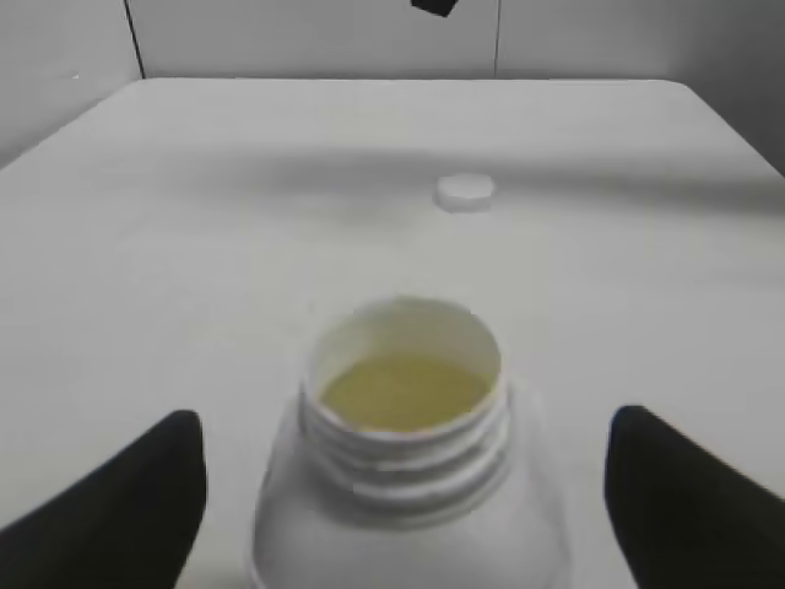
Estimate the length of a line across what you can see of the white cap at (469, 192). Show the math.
Actual span ≈ 3.8 cm
Opposite edges: (436, 192), (493, 192)
Span in the image = 493 − 436 = 57 px
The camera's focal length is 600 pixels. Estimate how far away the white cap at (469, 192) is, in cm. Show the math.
Distance from the camera = focal length × actual span / span in the image = 600 × 3.8 / 57 = 40.0 cm
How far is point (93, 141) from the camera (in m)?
0.442
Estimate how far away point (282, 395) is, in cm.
26.0
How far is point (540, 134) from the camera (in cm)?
48.2
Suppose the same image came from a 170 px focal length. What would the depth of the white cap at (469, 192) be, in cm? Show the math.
Distance from the camera = focal length × actual span / span in the image = 170 × 3.8 / 57 = 11.3 cm
